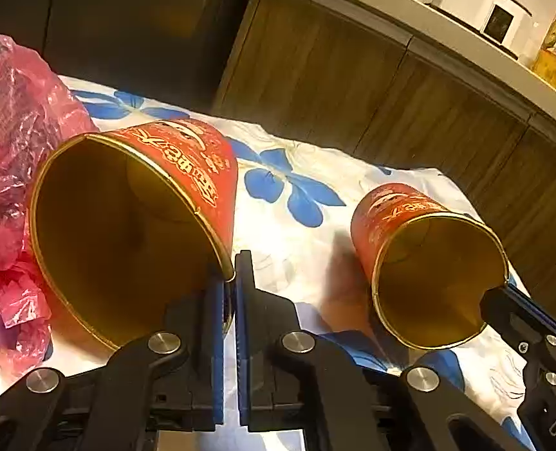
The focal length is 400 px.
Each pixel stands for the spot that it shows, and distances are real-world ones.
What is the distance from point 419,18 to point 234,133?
0.51m

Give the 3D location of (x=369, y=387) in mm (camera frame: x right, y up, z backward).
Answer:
(18, -32, -72)

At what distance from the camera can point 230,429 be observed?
0.434 ft

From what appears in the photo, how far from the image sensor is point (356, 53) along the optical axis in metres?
0.69

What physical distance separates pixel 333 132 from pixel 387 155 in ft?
0.40

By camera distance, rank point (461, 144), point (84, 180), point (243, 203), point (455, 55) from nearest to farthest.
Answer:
point (84, 180), point (243, 203), point (455, 55), point (461, 144)

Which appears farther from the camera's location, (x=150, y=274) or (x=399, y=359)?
(x=399, y=359)

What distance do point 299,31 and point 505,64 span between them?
403mm

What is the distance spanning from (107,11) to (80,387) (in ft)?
2.47

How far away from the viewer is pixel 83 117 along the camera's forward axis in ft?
0.53

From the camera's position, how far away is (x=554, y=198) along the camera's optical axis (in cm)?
72.2

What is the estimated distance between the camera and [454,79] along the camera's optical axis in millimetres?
661

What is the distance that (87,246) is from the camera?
0.435 ft

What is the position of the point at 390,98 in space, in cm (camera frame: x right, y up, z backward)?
(22.2, 23.6, -71.6)

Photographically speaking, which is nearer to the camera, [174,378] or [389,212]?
[174,378]

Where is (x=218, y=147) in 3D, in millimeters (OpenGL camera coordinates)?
(-22, 29, -145)

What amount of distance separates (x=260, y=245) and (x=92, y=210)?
9.7 cm

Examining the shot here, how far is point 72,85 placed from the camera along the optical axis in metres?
0.26

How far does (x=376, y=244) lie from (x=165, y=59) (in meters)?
0.62

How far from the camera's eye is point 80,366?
123 mm

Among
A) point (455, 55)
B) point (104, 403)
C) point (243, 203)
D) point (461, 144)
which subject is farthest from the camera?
point (461, 144)

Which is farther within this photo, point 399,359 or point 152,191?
point 399,359

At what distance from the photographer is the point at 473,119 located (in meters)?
0.69
